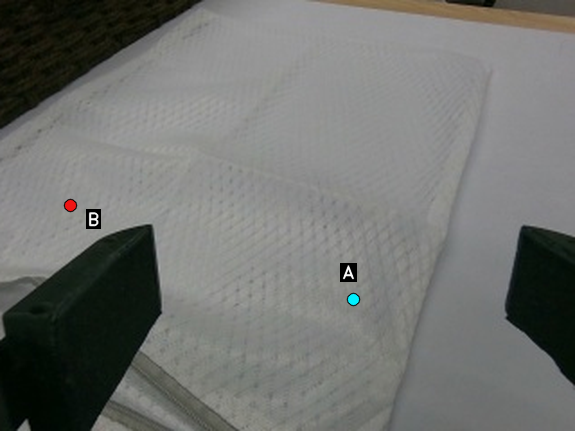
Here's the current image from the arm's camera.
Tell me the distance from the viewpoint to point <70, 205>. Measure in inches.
8.9
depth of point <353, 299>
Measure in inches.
6.8
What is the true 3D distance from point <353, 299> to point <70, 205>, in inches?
6.6
